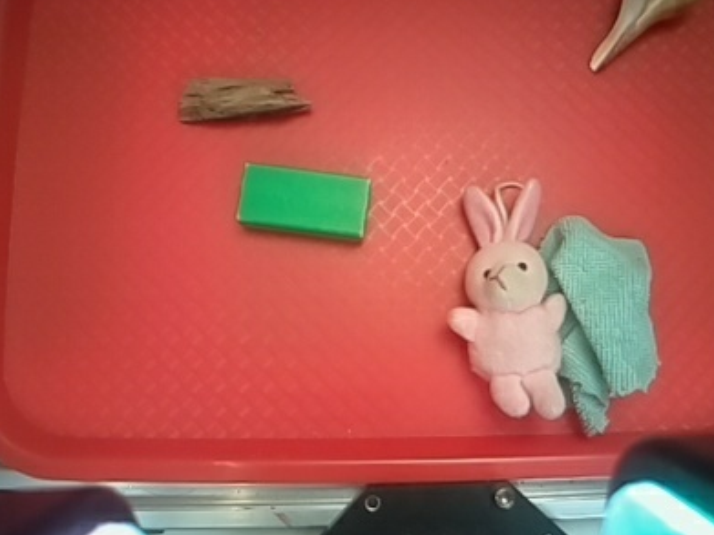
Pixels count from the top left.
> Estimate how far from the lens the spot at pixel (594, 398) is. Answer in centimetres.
Its depth is about 26.8 centimetres.
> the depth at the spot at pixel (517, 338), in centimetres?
Somewhere near 26.9 centimetres.
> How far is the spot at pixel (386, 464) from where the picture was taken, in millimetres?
I'd estimate 272 millimetres.
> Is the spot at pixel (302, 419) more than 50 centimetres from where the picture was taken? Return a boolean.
false
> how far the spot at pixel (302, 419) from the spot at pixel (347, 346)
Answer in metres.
roughly 0.042 metres
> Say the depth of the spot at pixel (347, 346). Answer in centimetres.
Roughly 29.8 centimetres from the viewpoint.
